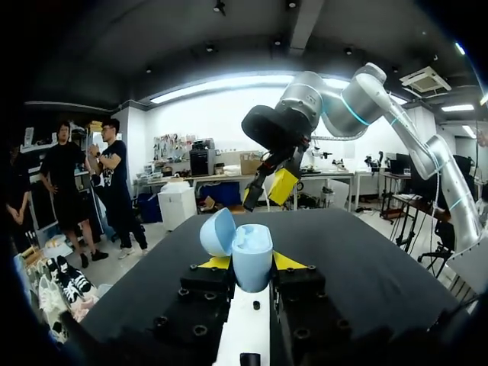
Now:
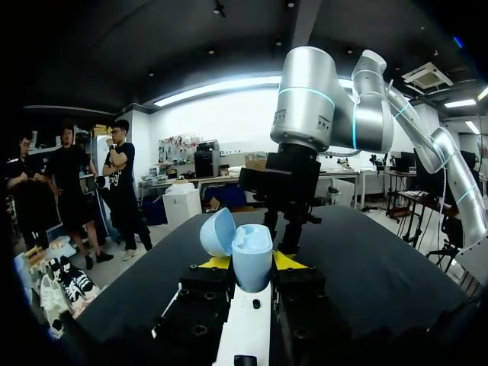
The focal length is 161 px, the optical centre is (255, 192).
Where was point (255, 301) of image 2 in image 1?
[255, 302]
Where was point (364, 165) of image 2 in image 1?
[359, 166]
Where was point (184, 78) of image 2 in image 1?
[182, 76]
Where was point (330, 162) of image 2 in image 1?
[325, 162]
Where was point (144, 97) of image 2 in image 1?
[141, 94]
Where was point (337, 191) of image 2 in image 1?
[331, 192]
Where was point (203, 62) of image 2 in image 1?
[202, 59]
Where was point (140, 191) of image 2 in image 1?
[135, 189]
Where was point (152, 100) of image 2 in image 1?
[148, 97]
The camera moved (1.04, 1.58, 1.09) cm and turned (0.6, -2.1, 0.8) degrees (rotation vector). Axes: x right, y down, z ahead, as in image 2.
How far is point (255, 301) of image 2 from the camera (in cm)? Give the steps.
Same point in image 1: (255, 302)
Lens distortion: too large to triangulate
Depth by eye ~ 19.2 cm
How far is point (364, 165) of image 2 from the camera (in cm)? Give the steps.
Same point in image 1: (359, 166)
Lens distortion: too large to triangulate
Depth by eye ~ 258.7 cm
